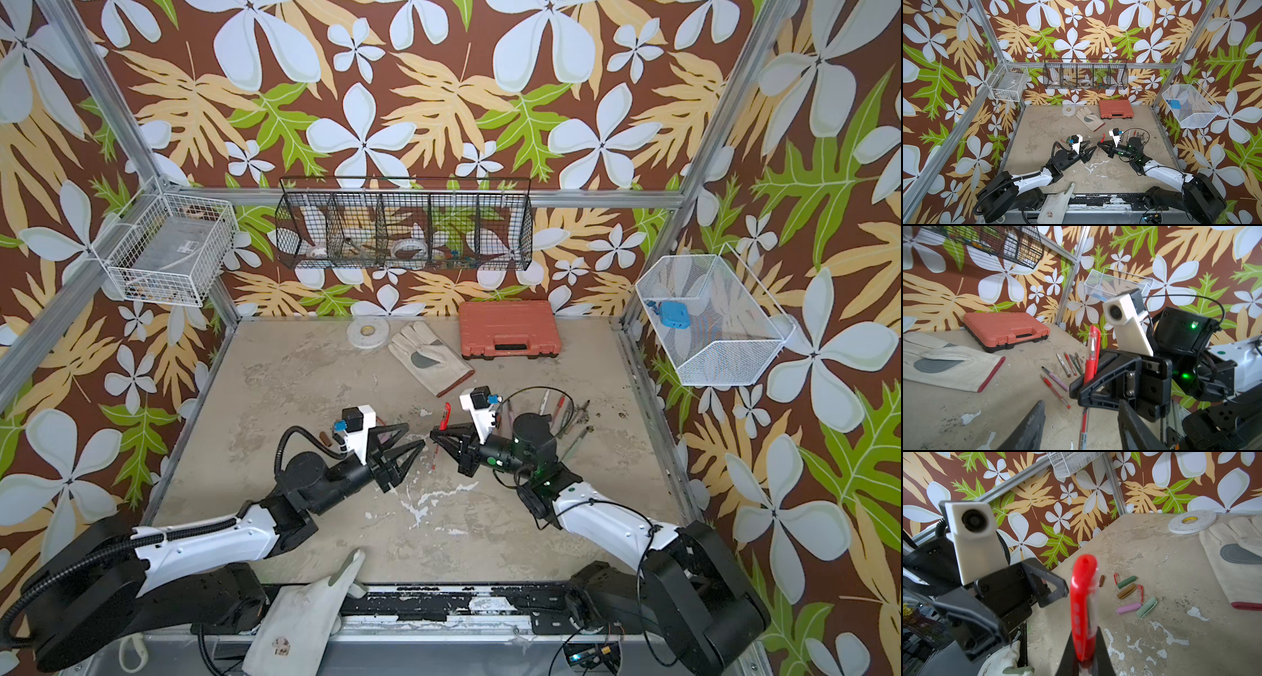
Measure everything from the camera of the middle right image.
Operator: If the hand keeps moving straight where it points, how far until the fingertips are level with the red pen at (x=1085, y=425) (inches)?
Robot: 0.7 in in the pointing direction.
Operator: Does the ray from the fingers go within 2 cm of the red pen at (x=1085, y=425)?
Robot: No
